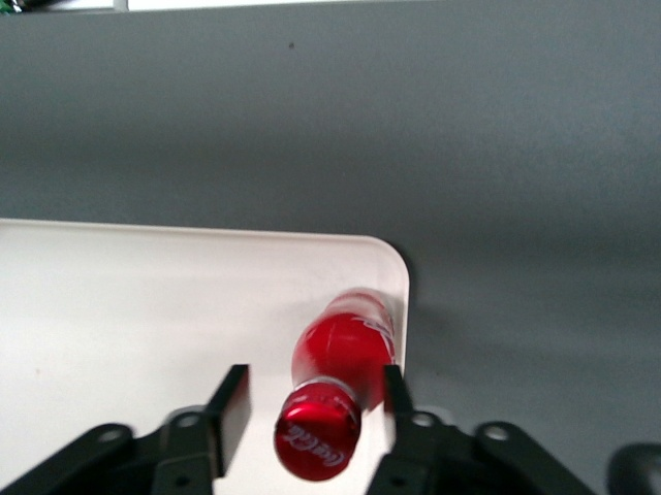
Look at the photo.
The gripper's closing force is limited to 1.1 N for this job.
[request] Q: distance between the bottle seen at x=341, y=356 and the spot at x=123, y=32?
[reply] approx. 0.326m
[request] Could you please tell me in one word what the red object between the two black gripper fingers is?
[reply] Bottle
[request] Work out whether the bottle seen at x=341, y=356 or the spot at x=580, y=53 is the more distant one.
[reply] the spot at x=580, y=53
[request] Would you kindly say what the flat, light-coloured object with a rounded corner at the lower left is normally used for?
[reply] It is a tray, normally used for holding or carrying things.
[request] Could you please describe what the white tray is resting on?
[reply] The white tray is resting on a grey surface.
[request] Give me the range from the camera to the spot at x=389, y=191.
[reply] approx. 0.304m
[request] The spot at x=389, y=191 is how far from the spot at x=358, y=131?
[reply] approx. 0.052m
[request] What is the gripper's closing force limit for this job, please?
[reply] The gripper's closing force is limited to 1.1 N.
